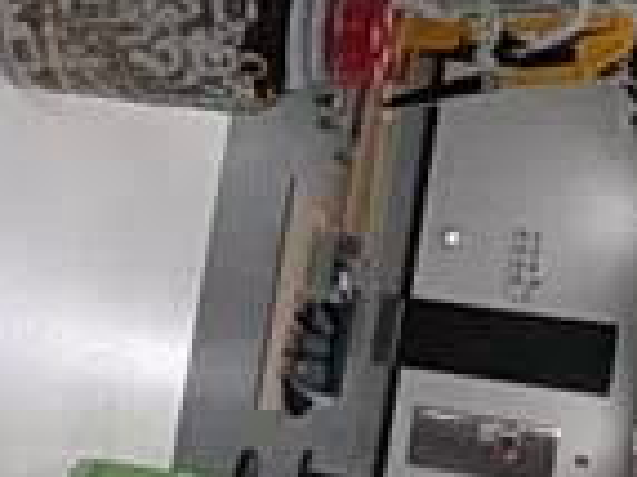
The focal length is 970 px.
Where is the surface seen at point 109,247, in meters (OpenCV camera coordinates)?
(-0.103, 0.005, 0.486)

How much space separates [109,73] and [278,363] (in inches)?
178.57

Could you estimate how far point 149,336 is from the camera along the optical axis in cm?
56.3

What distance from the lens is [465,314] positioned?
428.25 inches

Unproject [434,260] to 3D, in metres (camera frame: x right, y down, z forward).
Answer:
(1.347, 0.269, 11.082)

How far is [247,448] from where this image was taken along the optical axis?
444.0 cm

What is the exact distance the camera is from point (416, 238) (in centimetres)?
1117.0

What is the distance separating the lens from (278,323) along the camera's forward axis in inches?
186.37

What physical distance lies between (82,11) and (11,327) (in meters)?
0.136

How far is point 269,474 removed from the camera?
495.3cm

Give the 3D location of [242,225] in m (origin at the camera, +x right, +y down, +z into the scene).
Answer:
(-0.304, -0.049, 3.994)

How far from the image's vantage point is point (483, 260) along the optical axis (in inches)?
431.57

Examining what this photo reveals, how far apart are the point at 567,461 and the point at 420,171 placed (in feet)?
12.140

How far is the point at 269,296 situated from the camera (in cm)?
452.5

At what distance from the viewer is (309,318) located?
513.2 cm
